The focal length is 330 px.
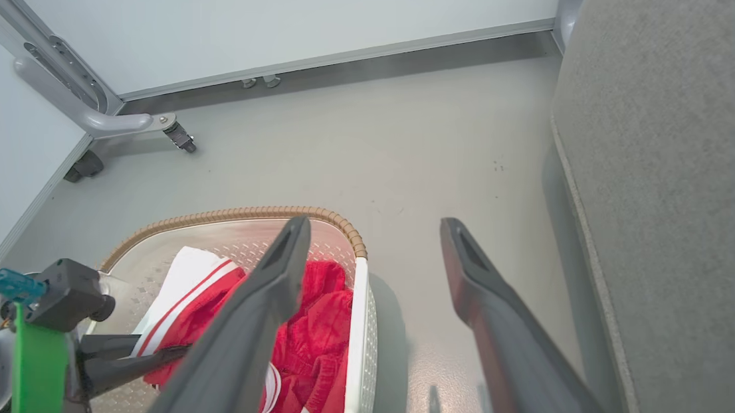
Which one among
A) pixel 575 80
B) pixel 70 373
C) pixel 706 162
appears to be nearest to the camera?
pixel 706 162

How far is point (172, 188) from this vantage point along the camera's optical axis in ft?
2.04

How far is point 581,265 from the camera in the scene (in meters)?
0.36

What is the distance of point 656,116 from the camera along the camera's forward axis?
0.581 ft

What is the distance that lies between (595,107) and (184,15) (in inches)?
25.92

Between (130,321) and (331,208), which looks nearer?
(130,321)

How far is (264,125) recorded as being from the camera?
2.183 ft

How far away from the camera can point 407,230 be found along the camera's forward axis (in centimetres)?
44.3

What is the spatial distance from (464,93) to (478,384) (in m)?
0.46

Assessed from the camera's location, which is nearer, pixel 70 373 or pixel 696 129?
pixel 696 129

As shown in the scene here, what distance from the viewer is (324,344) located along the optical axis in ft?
1.03

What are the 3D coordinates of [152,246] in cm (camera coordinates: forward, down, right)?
(35.8, 4.5, -24.1)

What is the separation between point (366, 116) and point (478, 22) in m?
0.24

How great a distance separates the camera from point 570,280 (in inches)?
14.05

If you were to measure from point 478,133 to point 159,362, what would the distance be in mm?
492

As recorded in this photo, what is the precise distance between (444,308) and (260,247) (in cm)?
22.0

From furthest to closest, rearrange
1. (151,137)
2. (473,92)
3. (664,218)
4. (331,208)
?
1. (151,137)
2. (473,92)
3. (331,208)
4. (664,218)

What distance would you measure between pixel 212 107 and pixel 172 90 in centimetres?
8.9

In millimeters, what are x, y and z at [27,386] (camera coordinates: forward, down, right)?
(171, 102, -191)

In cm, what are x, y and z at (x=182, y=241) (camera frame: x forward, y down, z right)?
(36.5, 4.0, -21.1)

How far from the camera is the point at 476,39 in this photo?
55.9cm

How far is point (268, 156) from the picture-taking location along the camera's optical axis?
1.989 ft

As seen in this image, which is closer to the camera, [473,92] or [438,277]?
[438,277]
